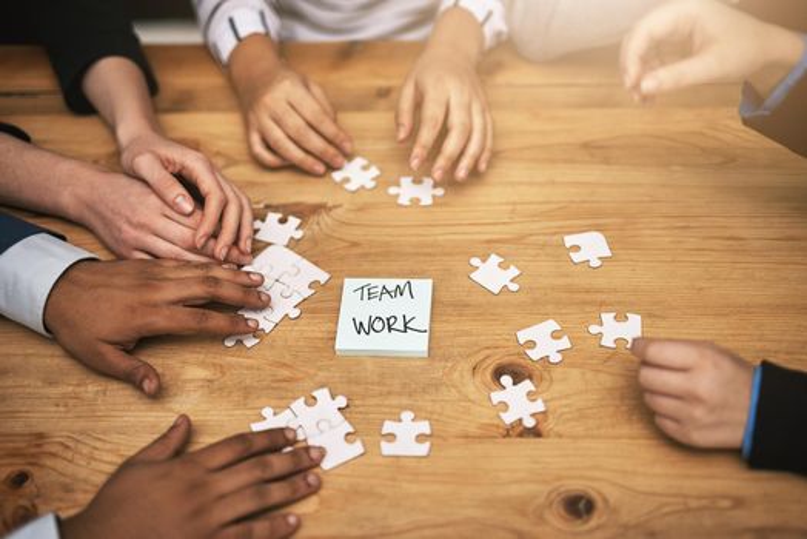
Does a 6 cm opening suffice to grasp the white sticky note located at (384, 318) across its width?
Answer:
No
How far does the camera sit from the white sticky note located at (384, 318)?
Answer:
~35.7 in
